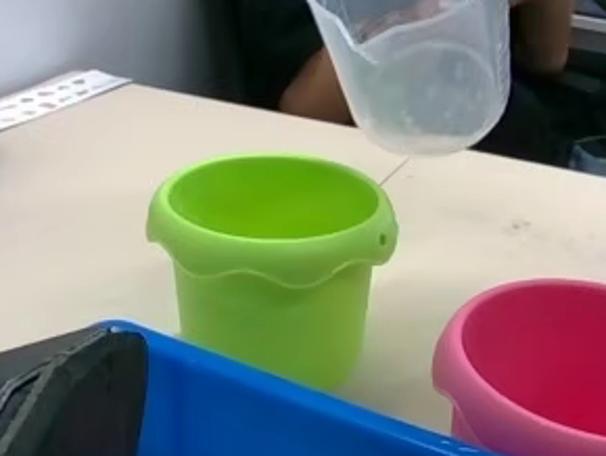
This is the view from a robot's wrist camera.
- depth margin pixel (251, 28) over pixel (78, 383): 921 millimeters.
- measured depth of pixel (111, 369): 88 millimeters.
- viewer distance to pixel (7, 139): 770 millimeters.
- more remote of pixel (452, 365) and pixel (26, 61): Pixel (26, 61).
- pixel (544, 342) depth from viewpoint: 344 millimeters.
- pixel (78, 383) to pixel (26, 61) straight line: 829 millimeters.
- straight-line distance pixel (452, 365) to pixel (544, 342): 75 millimeters.
